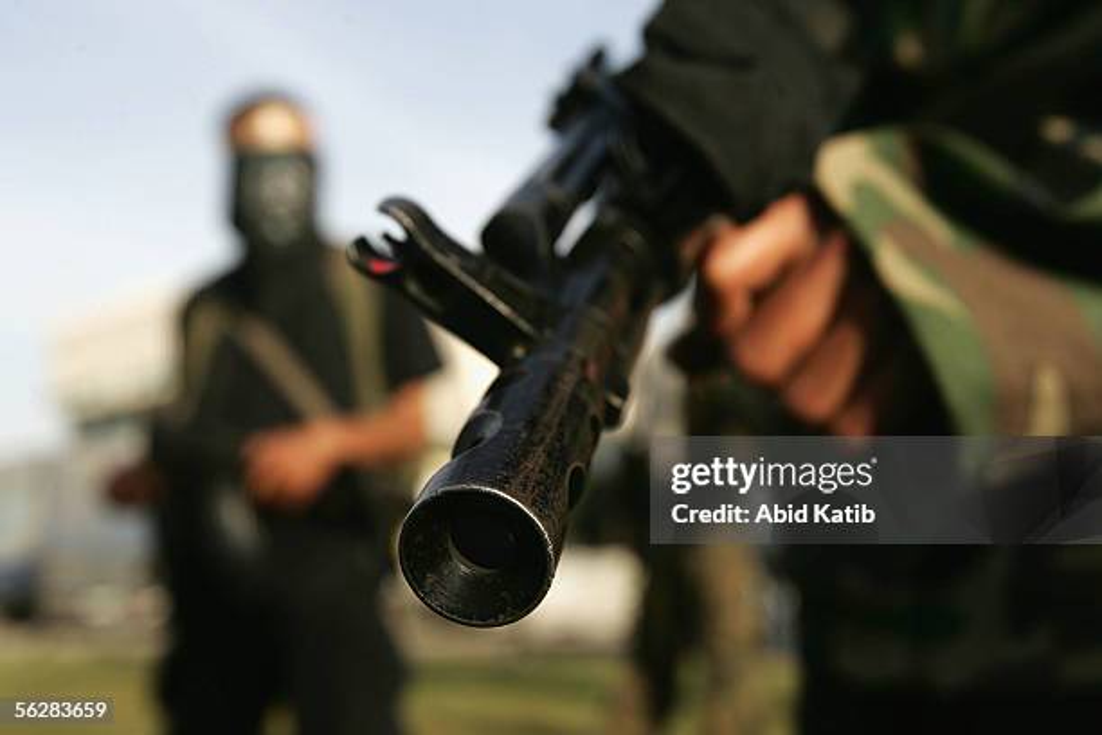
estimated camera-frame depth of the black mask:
3.2 metres
